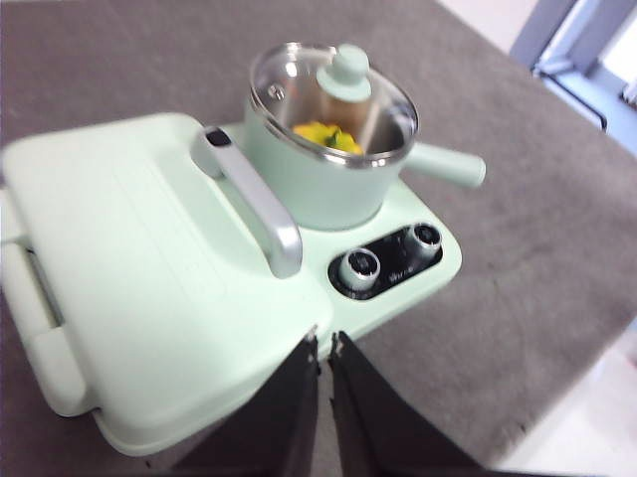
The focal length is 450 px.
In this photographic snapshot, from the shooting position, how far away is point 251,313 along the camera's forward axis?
0.314m

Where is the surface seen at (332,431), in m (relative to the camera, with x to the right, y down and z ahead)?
(0.006, 0.155, 0.365)

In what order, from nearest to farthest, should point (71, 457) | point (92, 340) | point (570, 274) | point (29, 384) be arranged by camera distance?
point (92, 340) → point (71, 457) → point (29, 384) → point (570, 274)

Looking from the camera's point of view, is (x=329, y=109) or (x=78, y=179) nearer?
(x=78, y=179)

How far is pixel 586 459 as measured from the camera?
0.414 meters

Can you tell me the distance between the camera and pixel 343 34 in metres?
0.816

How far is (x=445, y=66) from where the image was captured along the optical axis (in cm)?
84.6

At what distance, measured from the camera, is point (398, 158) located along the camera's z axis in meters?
0.381

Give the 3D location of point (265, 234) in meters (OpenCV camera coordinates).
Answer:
(-0.046, -0.004, 0.342)

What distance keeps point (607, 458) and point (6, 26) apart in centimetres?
84.4

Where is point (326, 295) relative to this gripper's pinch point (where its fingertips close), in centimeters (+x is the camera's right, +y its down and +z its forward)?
(0.0, 1.4, 22.0)

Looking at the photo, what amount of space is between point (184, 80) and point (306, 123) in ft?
0.940

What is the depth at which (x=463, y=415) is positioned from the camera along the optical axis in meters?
0.407

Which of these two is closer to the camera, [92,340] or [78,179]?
[92,340]

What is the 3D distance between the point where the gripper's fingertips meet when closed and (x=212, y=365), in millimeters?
185

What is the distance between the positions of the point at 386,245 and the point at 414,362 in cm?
11.3

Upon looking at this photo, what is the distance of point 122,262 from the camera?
12.35 inches

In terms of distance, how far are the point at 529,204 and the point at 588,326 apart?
0.194m

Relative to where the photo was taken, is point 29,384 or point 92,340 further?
point 29,384

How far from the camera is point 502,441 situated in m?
0.401

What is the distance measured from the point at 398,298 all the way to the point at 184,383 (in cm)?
19.6

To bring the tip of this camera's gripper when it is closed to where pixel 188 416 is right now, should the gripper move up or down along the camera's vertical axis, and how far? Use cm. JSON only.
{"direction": "down", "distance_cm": 7.8}

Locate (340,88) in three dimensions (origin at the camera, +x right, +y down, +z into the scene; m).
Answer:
(0.013, -0.127, 0.381)

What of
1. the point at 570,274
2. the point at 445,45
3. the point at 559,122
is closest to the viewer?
the point at 570,274

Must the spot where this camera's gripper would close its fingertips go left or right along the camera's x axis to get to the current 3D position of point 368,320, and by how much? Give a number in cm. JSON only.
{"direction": "right", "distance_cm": 3.5}

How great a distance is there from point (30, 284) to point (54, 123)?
0.871 ft

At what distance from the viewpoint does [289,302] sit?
0.327 m
